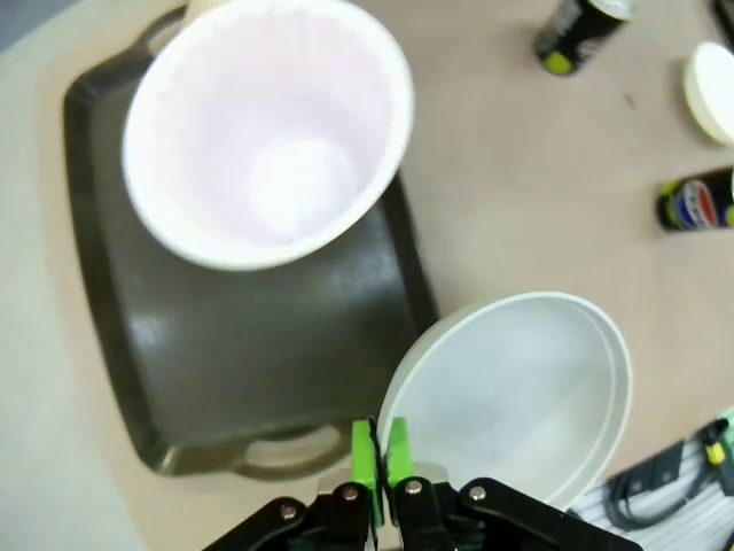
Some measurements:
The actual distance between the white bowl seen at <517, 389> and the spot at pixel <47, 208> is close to 428mm.
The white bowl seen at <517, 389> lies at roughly 156mm from the camera.
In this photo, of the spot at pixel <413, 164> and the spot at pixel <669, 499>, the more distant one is the spot at pixel <669, 499>.
